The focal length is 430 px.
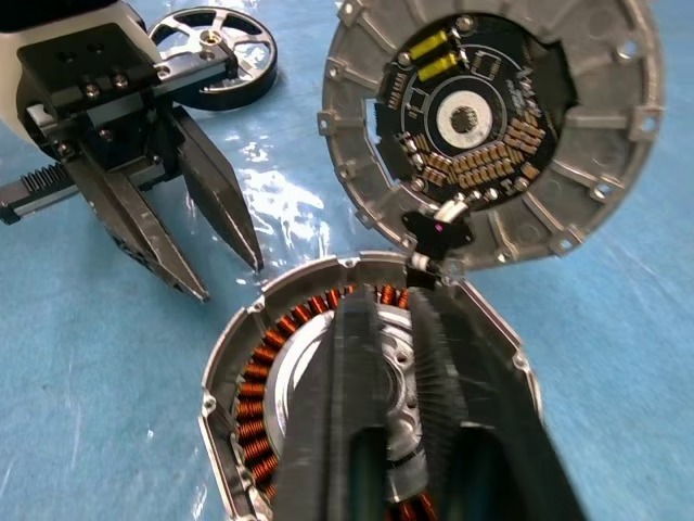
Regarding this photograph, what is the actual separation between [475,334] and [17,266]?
210 millimetres

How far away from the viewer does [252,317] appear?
0.136 m

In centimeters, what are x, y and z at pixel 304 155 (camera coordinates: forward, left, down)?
(22.9, 2.0, -5.6)

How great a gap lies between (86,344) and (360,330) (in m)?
0.139

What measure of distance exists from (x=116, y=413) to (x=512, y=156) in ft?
0.509

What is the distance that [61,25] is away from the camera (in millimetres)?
151

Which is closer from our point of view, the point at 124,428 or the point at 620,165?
the point at 620,165

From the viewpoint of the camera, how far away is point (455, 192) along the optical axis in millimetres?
132

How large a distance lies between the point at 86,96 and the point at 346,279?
4.29 inches

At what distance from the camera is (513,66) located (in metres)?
0.109

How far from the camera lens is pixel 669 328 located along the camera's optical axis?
15.4cm

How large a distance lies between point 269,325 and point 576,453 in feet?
0.343

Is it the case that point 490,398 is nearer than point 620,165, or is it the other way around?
point 490,398

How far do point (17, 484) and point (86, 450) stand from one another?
22mm

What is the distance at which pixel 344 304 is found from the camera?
89 mm

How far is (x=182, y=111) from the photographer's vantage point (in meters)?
0.174

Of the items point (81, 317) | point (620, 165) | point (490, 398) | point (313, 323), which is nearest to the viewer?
point (490, 398)

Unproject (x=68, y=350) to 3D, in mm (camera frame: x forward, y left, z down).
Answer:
(167, 108, 35)

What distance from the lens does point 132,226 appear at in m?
0.149

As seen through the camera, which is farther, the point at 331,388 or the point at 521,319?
the point at 521,319

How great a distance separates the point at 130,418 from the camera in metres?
0.149

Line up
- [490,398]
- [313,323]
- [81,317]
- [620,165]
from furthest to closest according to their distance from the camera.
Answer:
[81,317]
[313,323]
[620,165]
[490,398]

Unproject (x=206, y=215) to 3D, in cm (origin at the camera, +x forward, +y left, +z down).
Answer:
(17.7, 5.6, -1.9)
